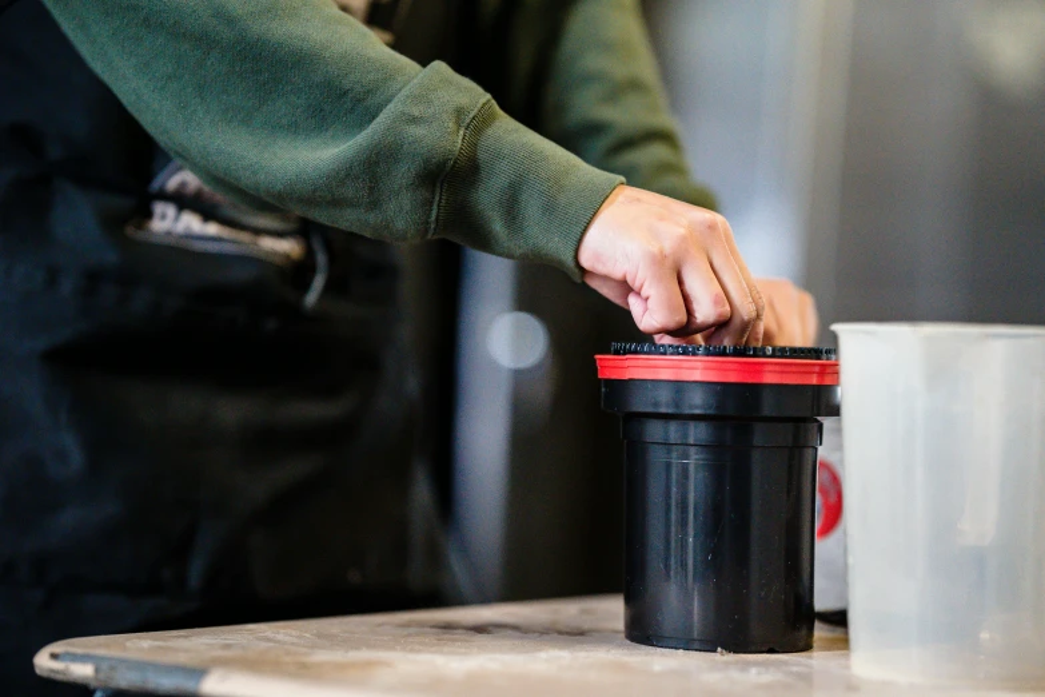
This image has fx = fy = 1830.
### Does the ribbed cuff at x=518, y=192 measure less than 2 inches from side to side?
(1) Yes
(2) No
(2) No

### Could you tell me how long the black lid is in the real world?
(1) 9.3 inches
(2) 1.4 inches
(3) 4.9 inches
(4) 2.6 inches
(3) 4.9 inches

### Tell me how far into the scene the black lid sits, measured from the camera.
(1) 61.3 inches
(2) 16.6 inches
(3) 39.6 inches
(4) 25.6 inches
(3) 39.6 inches

### Which would measure longer end to end, the red lid rim or the black plastic bucket?
(1) the black plastic bucket
(2) the red lid rim
(1) the black plastic bucket

